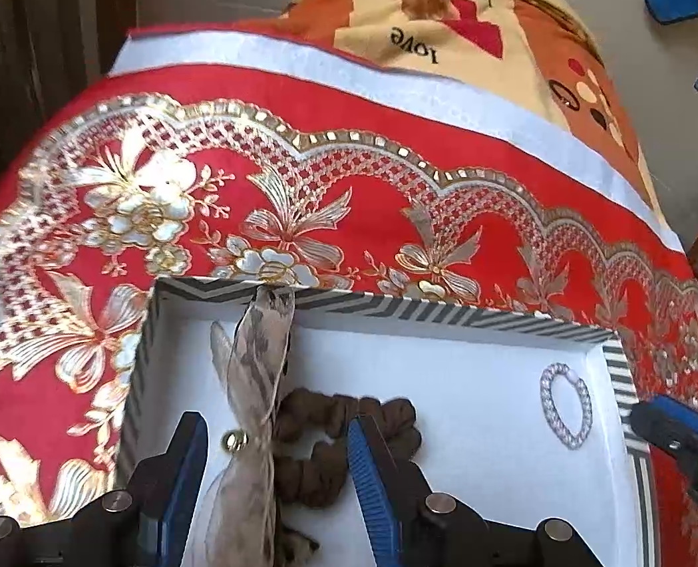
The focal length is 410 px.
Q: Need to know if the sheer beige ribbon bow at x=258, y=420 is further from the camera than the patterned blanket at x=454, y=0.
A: No
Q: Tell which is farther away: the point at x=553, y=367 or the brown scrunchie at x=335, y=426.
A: The point at x=553, y=367 lies farther out.
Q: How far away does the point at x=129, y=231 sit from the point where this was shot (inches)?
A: The camera is 9.0 in from the point at x=129, y=231.
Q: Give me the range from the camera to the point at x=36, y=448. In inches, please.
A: Roughly 5.6 in.
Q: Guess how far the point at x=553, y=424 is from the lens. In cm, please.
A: That's 24.6 cm.
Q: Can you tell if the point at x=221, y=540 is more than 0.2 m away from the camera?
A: No
